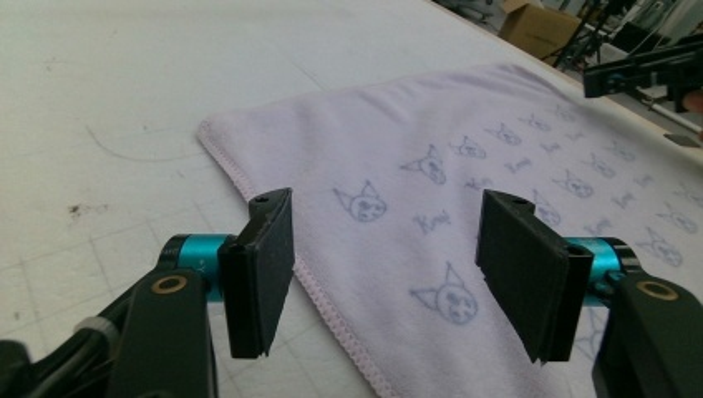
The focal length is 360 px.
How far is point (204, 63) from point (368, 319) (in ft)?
0.66

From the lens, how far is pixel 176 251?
74 millimetres

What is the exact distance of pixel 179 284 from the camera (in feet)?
0.21

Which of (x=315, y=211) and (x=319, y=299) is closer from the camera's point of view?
(x=319, y=299)

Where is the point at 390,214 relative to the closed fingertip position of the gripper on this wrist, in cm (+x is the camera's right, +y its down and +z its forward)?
(1.0, 0.1, 7.0)

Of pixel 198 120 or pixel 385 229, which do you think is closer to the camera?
pixel 385 229

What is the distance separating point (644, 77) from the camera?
0.35 meters

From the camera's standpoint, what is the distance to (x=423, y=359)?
13.3 centimetres

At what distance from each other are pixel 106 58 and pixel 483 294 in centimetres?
25.1

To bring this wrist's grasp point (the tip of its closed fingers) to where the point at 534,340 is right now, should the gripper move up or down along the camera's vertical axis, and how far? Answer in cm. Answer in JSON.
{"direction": "down", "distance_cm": 2.1}

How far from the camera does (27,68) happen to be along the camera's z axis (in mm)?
191

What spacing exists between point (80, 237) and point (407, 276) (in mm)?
128

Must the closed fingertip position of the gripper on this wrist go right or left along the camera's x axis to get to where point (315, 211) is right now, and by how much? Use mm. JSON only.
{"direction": "left", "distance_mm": 27}

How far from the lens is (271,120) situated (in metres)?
0.21

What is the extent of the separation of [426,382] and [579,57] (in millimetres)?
3077

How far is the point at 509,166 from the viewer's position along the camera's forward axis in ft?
0.81

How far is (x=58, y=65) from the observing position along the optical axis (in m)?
0.20

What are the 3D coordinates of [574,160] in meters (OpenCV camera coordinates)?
(0.176, -0.031, 0.283)

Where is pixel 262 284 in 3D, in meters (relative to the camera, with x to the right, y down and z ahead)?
(-0.018, 0.017, 0.071)

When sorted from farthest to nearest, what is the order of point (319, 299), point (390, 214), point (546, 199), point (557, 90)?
1. point (557, 90)
2. point (546, 199)
3. point (390, 214)
4. point (319, 299)

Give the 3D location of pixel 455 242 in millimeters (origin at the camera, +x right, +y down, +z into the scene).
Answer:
(52, 22, 181)

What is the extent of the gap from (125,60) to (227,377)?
0.20 meters

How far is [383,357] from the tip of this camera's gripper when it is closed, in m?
0.05

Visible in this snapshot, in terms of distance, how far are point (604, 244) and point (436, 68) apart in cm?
30.3

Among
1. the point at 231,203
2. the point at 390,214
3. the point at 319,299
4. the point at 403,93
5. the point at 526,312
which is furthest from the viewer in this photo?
the point at 403,93

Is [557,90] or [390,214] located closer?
[390,214]

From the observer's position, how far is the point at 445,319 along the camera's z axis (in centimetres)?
14.7
